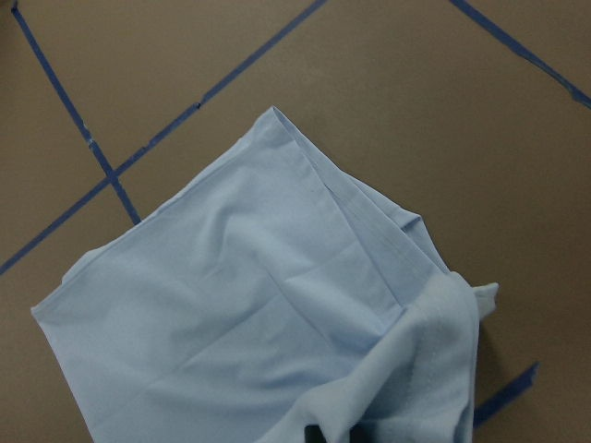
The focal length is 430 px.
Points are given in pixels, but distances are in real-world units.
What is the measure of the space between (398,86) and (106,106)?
1.118 ft

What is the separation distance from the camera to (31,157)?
1.714ft

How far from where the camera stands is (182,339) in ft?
1.323

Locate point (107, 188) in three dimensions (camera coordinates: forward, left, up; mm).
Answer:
(476, 211, 35)

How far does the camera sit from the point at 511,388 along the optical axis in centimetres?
32.1

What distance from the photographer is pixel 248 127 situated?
44.7 centimetres

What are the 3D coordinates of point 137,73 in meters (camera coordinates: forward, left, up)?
(0.512, 0.191, 0.176)

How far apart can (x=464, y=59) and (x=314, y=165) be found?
173mm

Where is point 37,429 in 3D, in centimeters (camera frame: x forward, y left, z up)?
(41.9, 25.6, -20.7)

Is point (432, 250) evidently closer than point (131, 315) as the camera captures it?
Yes

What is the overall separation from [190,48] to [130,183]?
0.173 m

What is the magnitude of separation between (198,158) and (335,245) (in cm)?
17.9

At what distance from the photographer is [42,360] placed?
1.441ft

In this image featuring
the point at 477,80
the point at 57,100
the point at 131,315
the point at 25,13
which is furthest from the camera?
the point at 25,13

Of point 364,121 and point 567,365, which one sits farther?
point 364,121

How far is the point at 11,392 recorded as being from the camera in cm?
43.9

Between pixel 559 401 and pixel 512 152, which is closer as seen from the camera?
pixel 559 401

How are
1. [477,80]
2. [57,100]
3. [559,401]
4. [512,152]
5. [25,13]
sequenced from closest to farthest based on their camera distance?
[559,401]
[512,152]
[477,80]
[57,100]
[25,13]

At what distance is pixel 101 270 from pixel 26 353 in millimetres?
117

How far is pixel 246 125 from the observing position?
448 mm

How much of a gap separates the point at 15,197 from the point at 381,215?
43.4cm

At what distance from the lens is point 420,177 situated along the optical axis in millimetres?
384

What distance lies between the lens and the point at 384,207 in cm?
38.4
